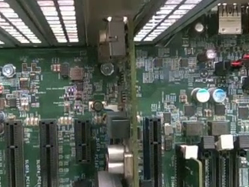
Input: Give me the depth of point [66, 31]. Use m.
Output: 0.139 meters
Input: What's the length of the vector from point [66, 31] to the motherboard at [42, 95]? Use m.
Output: 0.054 meters
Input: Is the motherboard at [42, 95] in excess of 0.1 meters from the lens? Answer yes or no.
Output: yes
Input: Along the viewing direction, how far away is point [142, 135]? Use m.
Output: 0.182 meters
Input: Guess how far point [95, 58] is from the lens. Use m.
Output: 0.182 meters
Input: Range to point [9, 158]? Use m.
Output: 0.173 meters
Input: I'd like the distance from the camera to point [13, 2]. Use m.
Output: 0.092 meters
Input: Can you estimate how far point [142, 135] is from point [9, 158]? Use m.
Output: 0.080 meters
